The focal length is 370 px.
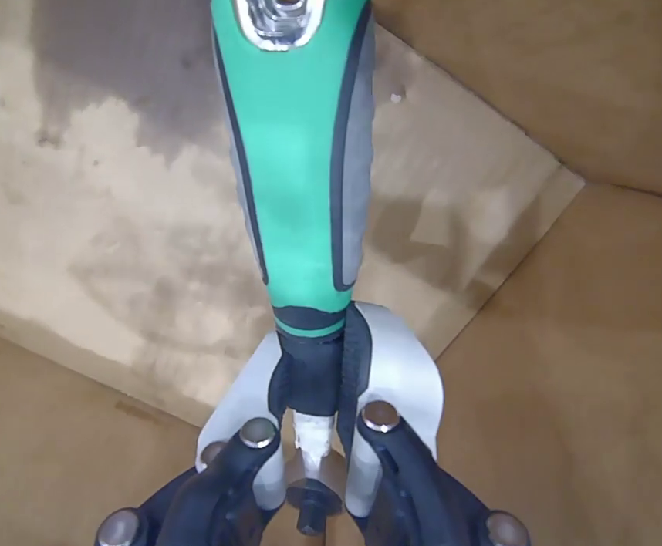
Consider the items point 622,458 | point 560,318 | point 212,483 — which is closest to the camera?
point 212,483

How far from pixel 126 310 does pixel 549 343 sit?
200 mm

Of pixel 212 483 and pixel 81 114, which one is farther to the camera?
pixel 81 114

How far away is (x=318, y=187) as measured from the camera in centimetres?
7.2

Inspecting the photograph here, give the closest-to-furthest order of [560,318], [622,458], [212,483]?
[212,483] → [622,458] → [560,318]

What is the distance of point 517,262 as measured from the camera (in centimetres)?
17.6

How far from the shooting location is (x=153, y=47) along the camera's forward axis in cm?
15.0

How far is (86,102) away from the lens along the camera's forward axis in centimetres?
15.8

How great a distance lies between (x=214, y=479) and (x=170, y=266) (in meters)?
0.136

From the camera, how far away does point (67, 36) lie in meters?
0.149

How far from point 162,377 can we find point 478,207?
190 millimetres

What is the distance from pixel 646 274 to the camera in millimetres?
118

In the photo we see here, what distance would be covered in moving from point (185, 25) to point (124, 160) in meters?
0.061

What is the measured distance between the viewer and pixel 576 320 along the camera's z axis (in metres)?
0.134

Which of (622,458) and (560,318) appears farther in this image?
(560,318)

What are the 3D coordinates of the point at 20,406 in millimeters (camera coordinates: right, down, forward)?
(-159, 68, 178)

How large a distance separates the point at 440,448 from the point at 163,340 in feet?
0.501

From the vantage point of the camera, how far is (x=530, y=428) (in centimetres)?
12.6

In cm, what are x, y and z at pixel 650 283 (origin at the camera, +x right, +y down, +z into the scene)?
(10.1, 0.3, 11.5)

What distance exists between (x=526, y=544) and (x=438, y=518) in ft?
0.055

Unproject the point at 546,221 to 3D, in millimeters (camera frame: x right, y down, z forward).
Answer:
(96, -22, 168)

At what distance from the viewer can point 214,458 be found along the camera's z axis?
74mm

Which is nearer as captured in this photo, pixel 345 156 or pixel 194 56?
pixel 345 156
